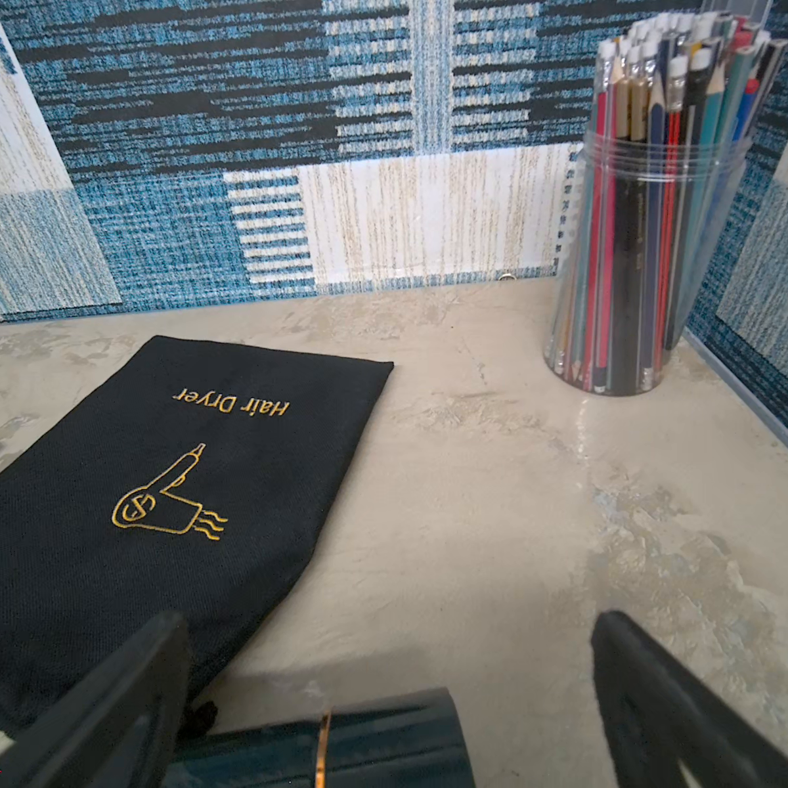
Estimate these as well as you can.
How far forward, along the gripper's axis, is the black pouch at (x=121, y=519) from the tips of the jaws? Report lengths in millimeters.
Around 137 millimeters to go.
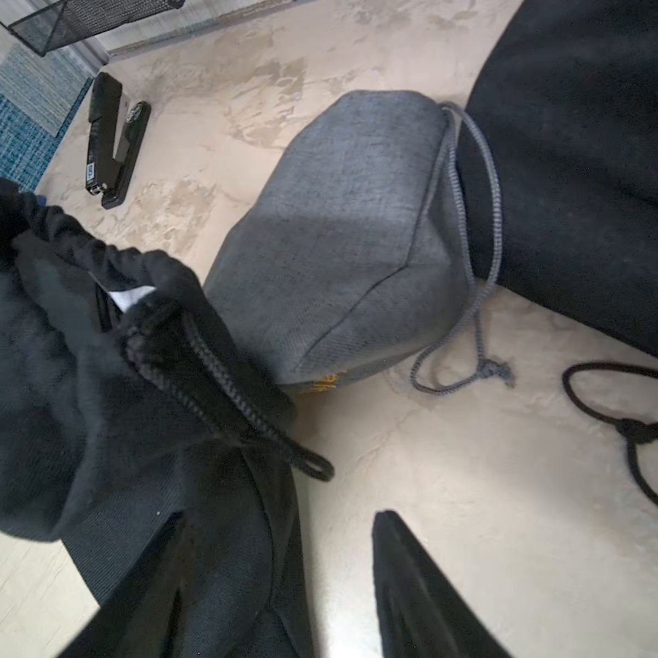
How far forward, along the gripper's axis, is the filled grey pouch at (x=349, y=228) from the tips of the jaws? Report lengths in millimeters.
Around 150 millimeters to go.
